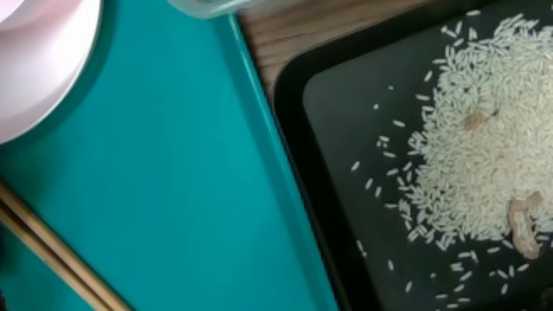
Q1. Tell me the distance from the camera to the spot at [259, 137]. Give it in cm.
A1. about 31.1 cm

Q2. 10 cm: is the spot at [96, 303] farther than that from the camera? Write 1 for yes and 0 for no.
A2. 1

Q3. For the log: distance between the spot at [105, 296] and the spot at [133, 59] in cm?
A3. about 14.3 cm

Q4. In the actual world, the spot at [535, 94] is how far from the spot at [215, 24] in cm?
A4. about 17.7 cm

